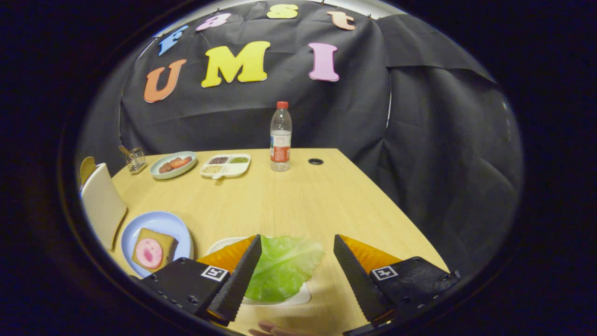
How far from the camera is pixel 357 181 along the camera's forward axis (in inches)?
16.70

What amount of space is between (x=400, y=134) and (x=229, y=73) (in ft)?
3.292

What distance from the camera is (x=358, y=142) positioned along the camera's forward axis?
842 millimetres

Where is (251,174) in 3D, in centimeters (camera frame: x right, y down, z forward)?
(-15.4, 1.0, 43.6)

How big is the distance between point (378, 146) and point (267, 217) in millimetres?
839

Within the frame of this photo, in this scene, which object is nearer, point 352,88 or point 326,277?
point 326,277

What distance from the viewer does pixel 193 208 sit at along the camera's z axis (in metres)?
0.268

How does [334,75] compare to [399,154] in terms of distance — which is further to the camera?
[399,154]

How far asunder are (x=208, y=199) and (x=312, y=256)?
0.911 feet

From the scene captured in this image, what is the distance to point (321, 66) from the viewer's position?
1.964 ft

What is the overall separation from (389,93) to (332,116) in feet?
1.415

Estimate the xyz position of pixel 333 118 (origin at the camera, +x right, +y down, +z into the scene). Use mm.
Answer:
(166, -334, 776)

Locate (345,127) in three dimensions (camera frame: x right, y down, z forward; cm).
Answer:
(24.3, -28.7, 80.3)

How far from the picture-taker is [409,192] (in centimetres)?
67.8

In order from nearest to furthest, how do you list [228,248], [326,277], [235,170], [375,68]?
[228,248] < [326,277] < [235,170] < [375,68]

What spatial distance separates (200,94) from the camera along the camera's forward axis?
55.5 centimetres

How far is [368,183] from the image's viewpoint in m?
0.412

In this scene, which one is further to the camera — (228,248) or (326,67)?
(326,67)

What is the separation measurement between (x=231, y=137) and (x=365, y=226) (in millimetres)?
752

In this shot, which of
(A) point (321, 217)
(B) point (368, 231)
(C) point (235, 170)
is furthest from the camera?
(C) point (235, 170)

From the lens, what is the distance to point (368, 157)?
893 millimetres

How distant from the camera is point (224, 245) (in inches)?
7.59

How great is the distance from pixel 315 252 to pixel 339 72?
895mm
